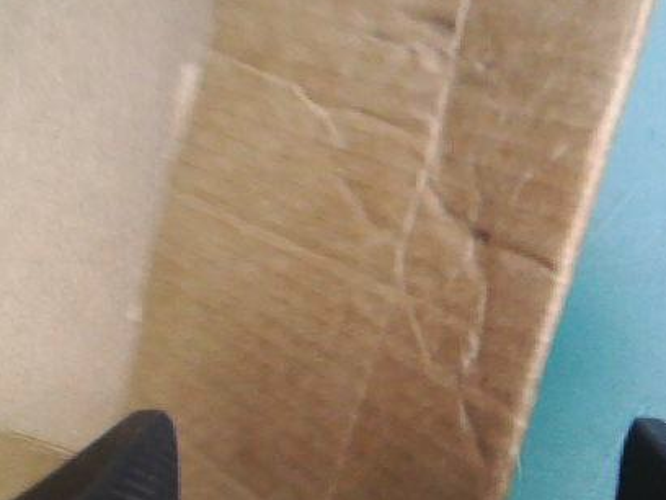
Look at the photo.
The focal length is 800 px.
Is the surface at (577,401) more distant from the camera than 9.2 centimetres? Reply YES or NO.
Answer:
YES.
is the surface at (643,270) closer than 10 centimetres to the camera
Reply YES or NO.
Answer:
NO.
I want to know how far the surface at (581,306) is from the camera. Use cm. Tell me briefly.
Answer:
About 21.1 centimetres.
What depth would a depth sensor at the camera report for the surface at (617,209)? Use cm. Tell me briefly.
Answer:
Roughly 20.7 centimetres.
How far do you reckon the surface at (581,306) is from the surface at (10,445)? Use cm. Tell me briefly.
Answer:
About 16.4 centimetres apart.
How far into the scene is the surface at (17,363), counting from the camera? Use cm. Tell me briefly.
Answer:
23.5 centimetres, roughly.
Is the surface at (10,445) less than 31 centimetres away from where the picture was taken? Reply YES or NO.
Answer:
YES.
